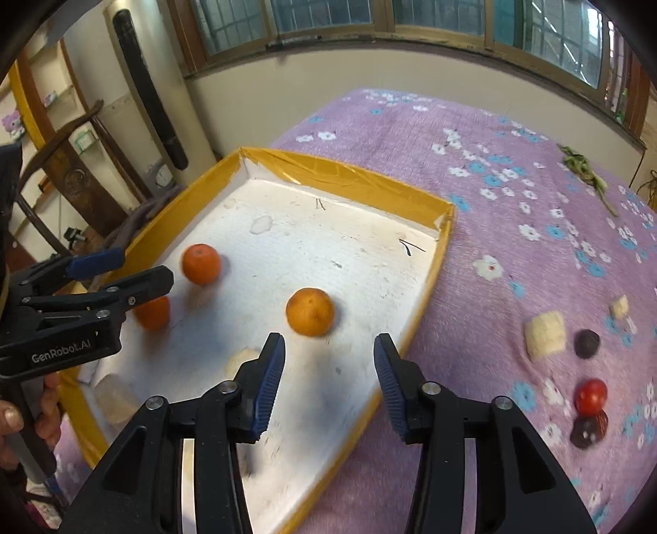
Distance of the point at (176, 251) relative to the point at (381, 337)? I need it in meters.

approximately 0.212 metres

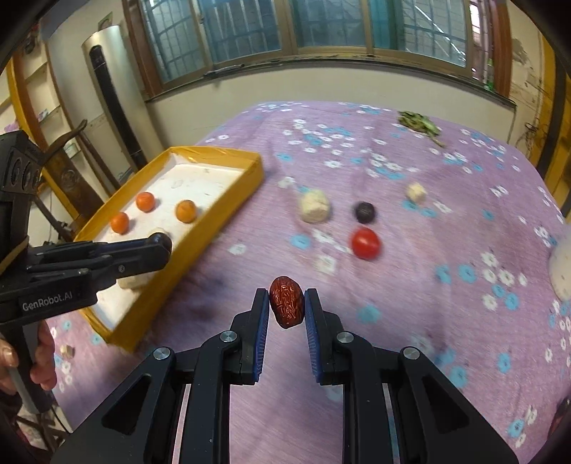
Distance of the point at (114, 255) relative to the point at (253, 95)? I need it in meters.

approximately 1.421 metres

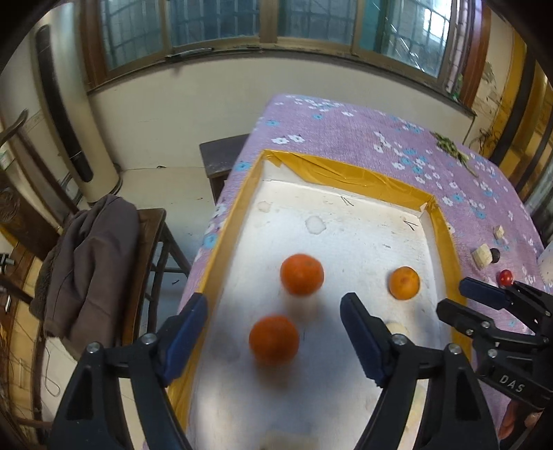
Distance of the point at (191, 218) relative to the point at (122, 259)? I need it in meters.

approximately 0.796 metres

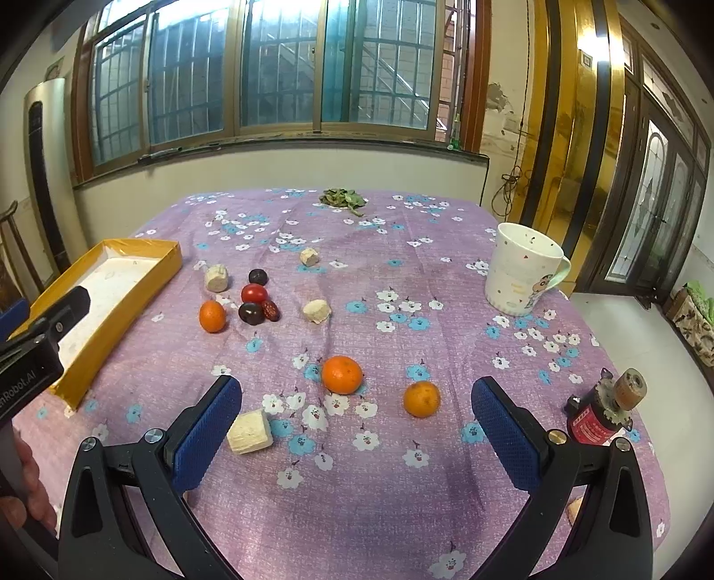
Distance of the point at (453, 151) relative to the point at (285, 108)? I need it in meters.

approximately 0.912 metres

